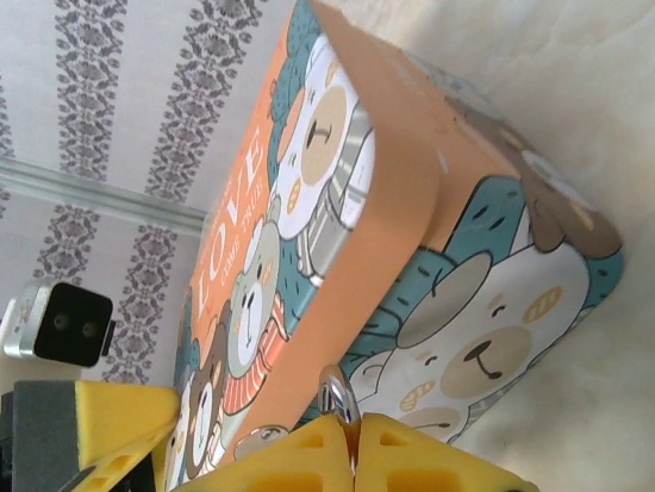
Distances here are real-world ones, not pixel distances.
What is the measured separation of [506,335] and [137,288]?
79.7 centimetres

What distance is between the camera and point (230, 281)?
0.162 metres

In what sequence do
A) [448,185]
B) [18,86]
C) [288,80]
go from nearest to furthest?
[448,185] < [288,80] < [18,86]

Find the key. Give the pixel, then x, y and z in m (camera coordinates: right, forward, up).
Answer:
(343,399), at (0.003, 0.091, -0.030)

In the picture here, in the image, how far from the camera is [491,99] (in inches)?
6.82

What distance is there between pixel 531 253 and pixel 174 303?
805 millimetres

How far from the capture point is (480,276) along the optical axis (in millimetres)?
100

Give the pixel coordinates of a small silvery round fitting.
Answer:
(257,441)

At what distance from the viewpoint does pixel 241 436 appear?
12.0 cm

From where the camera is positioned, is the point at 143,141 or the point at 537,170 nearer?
the point at 537,170

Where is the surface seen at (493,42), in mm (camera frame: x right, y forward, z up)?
(64, 181, 79)

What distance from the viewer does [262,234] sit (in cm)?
13.8

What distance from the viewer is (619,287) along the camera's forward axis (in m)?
0.109

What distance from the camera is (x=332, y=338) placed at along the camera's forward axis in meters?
0.100

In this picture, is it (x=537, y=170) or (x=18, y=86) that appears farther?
(x=18, y=86)

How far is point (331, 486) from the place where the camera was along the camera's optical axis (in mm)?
64

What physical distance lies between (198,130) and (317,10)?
0.583 m

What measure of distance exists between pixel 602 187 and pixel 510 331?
4.6cm

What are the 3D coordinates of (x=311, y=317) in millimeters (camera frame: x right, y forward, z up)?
(-3, 96, -15)
